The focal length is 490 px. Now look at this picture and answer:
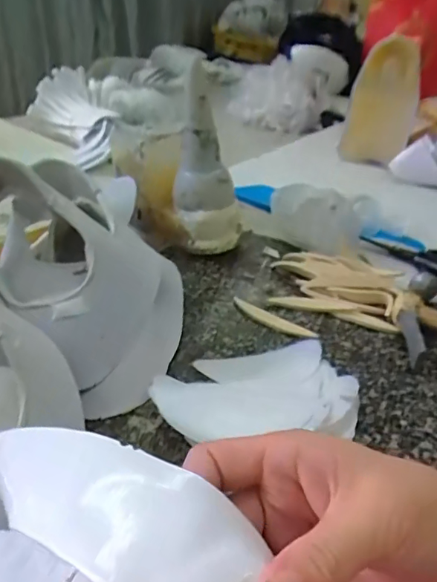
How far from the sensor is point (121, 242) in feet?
1.350

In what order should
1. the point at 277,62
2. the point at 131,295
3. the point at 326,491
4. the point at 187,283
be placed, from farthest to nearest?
the point at 277,62 > the point at 187,283 > the point at 131,295 > the point at 326,491

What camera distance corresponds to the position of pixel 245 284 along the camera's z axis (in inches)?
20.38

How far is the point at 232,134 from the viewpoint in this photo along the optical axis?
4.125 feet

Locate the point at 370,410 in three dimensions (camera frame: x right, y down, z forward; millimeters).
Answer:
(120, 95, 386)

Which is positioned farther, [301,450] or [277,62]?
[277,62]

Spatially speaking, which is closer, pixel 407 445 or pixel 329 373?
pixel 407 445

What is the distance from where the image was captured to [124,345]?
0.378m

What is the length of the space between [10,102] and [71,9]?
20.76 inches

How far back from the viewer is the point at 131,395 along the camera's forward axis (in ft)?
1.215

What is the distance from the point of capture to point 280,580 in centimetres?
14.9

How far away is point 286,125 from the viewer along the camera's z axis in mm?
1083

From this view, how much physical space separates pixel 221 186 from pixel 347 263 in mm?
158

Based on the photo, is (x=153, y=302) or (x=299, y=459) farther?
(x=153, y=302)

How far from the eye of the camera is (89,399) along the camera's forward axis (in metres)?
0.358

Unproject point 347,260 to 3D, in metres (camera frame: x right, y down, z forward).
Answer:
(0.137, -0.033, 0.519)

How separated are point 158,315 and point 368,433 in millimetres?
194

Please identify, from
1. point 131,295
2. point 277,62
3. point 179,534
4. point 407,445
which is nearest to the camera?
point 179,534

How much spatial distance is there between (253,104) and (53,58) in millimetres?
1576

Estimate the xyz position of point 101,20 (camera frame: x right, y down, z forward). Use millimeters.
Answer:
(-602, -1394, 2504)

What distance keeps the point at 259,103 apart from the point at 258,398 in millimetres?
944

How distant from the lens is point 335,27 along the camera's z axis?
47.61 inches

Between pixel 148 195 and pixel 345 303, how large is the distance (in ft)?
0.869
